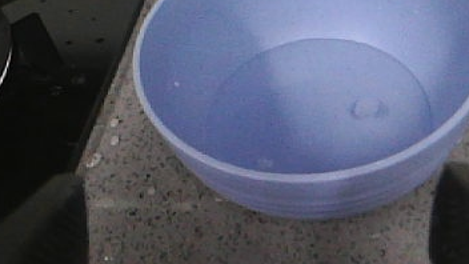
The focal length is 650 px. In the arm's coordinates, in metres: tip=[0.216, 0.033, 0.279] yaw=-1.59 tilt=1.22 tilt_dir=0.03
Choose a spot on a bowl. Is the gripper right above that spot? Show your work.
Bowl: at (315, 71)
Going straight down, the gripper lands: below the image
Offset right in the image ~ 0.007 m
Offset up in the image ~ 0.177 m
Image right, in the arm's axes = (cos(yaw), sin(yaw)) = (cos(-1.59), sin(-1.59)) = (-0.019, -1.000)
Image up, in the arm's axes = (-sin(yaw), cos(yaw)) = (1.000, -0.019)
Move = offset right * image right + offset up * image up = 0.007 * (-0.019, -1.000) + 0.177 * (1.000, -0.019) = (0.177, -0.010) m
Target = tip + move = (0.216, 0.033) + (0.177, -0.010) = (0.393, 0.023) m
Length of the move = sqrt(0.177**2 + (-0.010)**2) = 0.177 m
Lined up (within 0.02 m)? 0.177 >= 0.02, so no
